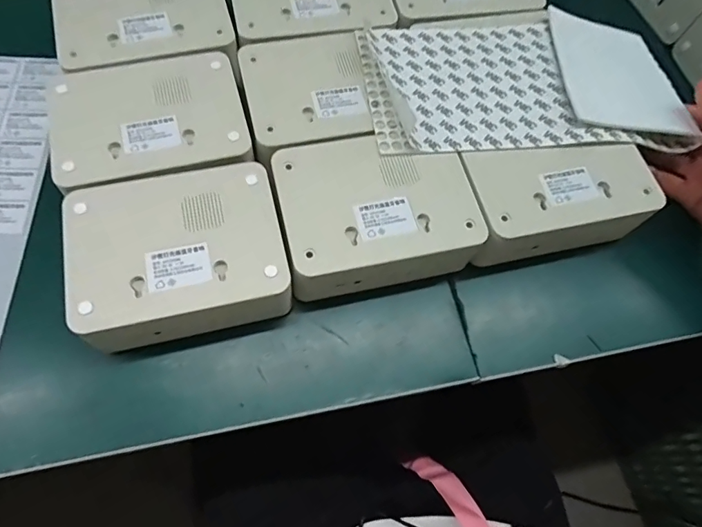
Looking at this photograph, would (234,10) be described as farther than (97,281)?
Yes

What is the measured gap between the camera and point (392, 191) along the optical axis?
1.077ft

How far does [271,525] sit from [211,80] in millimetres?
388

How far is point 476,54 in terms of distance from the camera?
0.38 metres

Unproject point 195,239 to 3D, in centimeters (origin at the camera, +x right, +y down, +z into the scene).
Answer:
(-10.4, -1.6, 29.7)

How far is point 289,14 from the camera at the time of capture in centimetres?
38.3

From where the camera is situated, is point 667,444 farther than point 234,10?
Yes

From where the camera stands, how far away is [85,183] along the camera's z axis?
0.30m

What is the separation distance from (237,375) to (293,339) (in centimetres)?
4.7

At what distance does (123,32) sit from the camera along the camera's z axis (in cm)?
35.5

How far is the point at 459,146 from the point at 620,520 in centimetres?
94.5

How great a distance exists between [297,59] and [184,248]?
0.18 meters

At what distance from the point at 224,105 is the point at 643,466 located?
42.68 inches

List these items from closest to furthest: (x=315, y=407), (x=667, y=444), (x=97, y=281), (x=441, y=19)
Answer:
(x=97, y=281), (x=315, y=407), (x=441, y=19), (x=667, y=444)

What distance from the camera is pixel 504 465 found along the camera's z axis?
515 millimetres

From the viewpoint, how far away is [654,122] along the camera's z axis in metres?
0.41

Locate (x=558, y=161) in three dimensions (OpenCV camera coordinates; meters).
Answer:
(0.156, -0.077, 0.355)

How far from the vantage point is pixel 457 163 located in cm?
34.3

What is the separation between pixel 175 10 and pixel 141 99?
3.79 inches

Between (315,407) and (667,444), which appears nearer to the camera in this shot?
(315,407)

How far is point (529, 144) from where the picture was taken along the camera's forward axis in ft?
1.17

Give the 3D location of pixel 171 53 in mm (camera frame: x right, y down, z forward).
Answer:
(-144, -167, 353)

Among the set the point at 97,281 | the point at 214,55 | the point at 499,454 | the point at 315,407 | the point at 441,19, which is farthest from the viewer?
the point at 499,454
